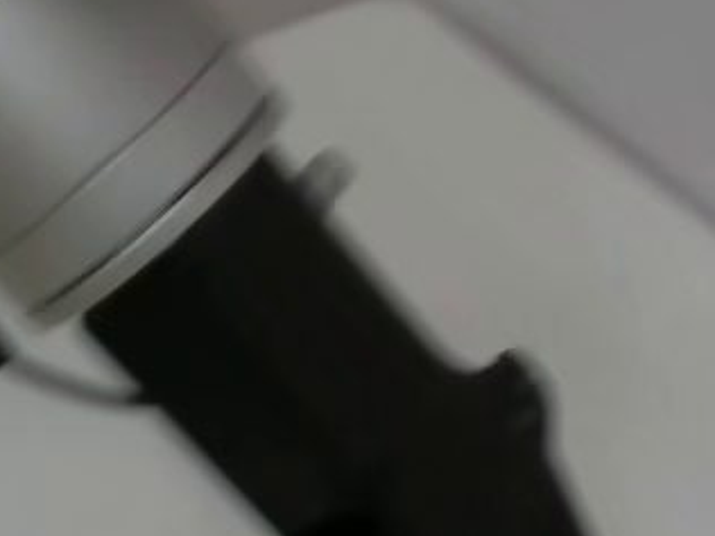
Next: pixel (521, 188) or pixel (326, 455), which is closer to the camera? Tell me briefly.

Closer: pixel (326, 455)

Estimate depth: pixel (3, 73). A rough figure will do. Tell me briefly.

Around 220 mm.

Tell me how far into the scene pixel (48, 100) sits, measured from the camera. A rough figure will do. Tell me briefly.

Approximately 221 mm.

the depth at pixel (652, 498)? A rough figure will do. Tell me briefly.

Somewhere near 466 mm.

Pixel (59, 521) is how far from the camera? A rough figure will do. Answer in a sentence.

The camera is 480 mm from pixel (59, 521).

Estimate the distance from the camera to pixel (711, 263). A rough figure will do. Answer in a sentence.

It's about 547 mm away.

